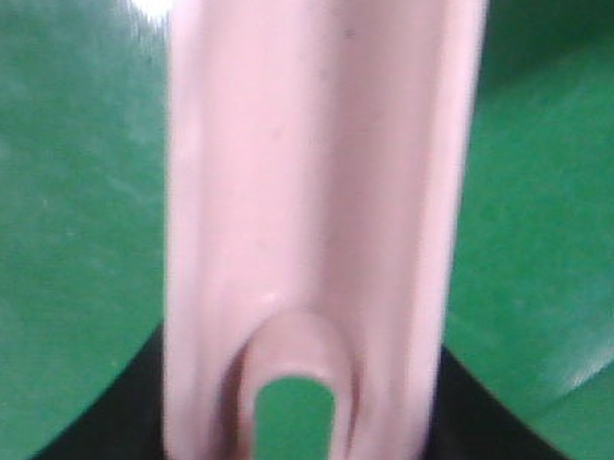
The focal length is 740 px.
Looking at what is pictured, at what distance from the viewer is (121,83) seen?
180mm

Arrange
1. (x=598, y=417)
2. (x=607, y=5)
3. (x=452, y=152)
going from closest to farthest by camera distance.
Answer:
(x=452, y=152) → (x=607, y=5) → (x=598, y=417)

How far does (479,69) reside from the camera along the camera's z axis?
0.17 meters

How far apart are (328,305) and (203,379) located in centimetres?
1.9

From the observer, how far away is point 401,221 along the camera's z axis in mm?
104

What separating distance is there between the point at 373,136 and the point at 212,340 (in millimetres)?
37

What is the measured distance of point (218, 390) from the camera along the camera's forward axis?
0.09 metres

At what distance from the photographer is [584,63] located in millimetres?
163

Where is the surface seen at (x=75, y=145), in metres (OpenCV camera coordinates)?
(-0.061, -0.022, 0.194)

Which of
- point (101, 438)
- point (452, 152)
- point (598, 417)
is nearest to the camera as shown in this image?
point (101, 438)

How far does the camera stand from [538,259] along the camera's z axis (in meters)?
0.20

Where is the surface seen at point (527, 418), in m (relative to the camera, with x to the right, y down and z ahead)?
(0.068, 0.058, 0.238)

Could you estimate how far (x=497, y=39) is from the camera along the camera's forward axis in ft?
0.53

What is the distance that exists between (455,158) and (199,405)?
46mm

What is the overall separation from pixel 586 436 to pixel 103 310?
0.15m

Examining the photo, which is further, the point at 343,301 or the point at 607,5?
the point at 607,5

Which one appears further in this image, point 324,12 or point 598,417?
point 598,417

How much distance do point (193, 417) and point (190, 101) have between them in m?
0.05

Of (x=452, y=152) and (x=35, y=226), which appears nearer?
(x=452, y=152)

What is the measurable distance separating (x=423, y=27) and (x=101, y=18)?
0.09m

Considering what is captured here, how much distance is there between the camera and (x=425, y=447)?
0.08 meters

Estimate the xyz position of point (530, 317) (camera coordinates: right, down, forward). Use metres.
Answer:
(0.062, 0.024, 0.212)

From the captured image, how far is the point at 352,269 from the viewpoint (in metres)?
0.11
